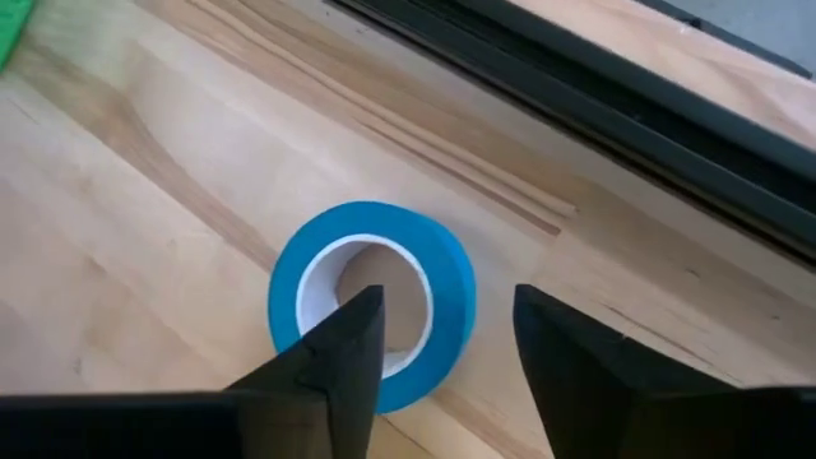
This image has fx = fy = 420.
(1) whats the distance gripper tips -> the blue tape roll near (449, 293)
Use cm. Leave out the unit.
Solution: 0.8
